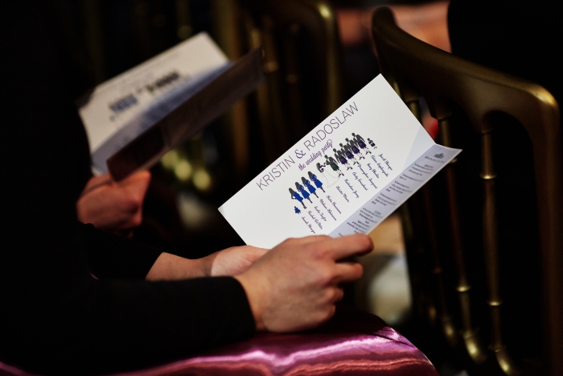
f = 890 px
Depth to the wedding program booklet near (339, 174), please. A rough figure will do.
The wedding program booklet near (339, 174) sits 89 centimetres from the camera.
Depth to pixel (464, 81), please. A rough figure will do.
Pixel (464, 81) sits 91 centimetres from the camera.
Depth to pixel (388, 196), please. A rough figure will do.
Pixel (388, 196) sits 87 centimetres from the camera.
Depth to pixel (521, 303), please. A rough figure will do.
Pixel (521, 303) sits 102 centimetres from the camera.
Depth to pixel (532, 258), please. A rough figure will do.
Pixel (532, 258) sits 101 centimetres from the camera.
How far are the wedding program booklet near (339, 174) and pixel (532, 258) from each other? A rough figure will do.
The straight-line distance between the wedding program booklet near (339, 174) and pixel (532, 258) is 27 centimetres.
